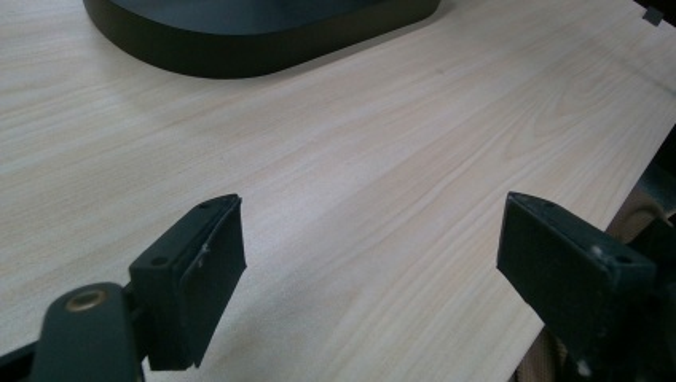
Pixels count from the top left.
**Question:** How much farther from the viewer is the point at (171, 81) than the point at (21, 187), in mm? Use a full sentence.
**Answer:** Compared with the point at (21, 187), the point at (171, 81) is farther from the lens by 46 mm.

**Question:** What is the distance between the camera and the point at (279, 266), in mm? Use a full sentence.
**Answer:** Relative to the camera, the point at (279, 266) sits at a depth of 152 mm.

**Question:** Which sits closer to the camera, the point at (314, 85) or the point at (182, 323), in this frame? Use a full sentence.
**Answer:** Out of the point at (314, 85) and the point at (182, 323), closest to the camera is the point at (182, 323).

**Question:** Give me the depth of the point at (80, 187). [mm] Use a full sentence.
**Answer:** The point at (80, 187) has a depth from the camera of 148 mm.

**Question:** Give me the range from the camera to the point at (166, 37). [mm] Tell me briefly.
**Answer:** The scene depth at the point at (166, 37) is 174 mm.

